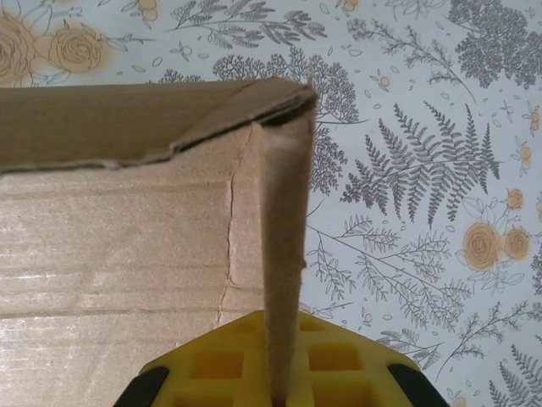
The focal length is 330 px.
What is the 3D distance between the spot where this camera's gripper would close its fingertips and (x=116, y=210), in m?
0.104

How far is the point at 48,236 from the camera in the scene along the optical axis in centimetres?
15.3

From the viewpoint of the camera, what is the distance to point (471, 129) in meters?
0.280

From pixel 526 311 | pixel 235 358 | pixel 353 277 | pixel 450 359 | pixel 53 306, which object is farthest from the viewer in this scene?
pixel 526 311

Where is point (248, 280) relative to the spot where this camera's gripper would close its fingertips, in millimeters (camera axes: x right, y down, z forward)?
(-14, 4, 78)

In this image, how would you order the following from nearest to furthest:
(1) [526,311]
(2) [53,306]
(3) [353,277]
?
(2) [53,306], (3) [353,277], (1) [526,311]

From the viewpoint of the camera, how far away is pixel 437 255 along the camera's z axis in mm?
264

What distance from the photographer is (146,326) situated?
0.168 meters

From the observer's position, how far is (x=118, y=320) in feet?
0.539

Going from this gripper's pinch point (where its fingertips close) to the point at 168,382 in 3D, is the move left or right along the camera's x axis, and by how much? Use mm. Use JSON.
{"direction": "left", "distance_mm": 20}

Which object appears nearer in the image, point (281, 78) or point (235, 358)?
point (235, 358)

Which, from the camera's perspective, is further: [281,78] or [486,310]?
[486,310]

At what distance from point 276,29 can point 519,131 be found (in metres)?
0.239

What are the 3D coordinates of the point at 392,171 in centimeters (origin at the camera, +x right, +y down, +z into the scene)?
(9.2, -2.4, 25.4)

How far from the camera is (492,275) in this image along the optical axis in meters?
0.281

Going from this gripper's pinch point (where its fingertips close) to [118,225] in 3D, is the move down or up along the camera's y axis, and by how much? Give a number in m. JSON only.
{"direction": "up", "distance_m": 0.025}

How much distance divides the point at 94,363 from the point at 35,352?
0.028 meters

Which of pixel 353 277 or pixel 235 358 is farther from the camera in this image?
pixel 353 277

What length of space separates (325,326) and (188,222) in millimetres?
101

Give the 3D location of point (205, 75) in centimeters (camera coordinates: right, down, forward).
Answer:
(-4.4, -8.3, 21.4)

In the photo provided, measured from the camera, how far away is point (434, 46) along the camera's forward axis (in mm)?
272

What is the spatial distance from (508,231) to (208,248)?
269mm

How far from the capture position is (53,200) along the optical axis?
0.152 metres

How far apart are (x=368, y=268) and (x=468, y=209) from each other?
0.354ft

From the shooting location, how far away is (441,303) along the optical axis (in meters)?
0.263

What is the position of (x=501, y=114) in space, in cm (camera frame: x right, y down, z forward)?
(20.4, -7.9, 29.1)

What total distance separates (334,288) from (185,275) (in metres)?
0.114
